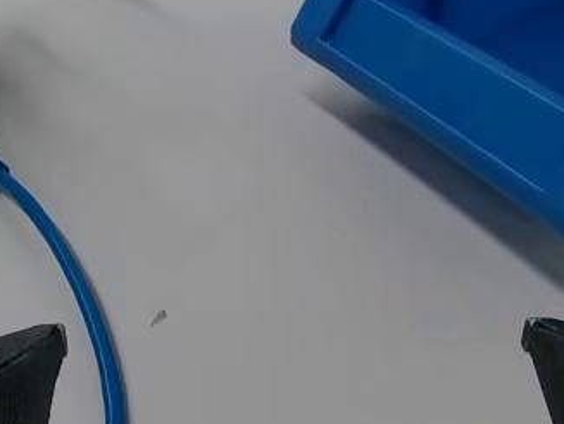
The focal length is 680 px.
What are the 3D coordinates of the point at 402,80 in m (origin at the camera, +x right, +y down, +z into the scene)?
(0.034, -0.038, 0.205)

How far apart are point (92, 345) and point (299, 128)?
0.115 metres

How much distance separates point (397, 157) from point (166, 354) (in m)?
0.111

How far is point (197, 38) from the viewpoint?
0.302 metres

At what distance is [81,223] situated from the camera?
220 millimetres

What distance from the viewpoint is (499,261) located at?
0.212 m

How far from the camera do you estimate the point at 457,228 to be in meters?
0.222

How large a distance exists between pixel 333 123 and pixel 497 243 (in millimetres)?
76

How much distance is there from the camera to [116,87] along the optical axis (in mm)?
278

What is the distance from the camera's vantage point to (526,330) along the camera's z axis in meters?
0.106

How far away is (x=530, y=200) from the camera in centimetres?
17.9

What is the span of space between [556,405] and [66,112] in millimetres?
220

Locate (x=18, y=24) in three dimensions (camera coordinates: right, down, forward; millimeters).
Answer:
(-121, -86, 312)

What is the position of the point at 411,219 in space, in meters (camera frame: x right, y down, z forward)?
(0.041, 0.003, 0.224)

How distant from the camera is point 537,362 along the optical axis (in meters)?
0.102

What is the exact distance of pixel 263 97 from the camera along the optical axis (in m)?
0.270
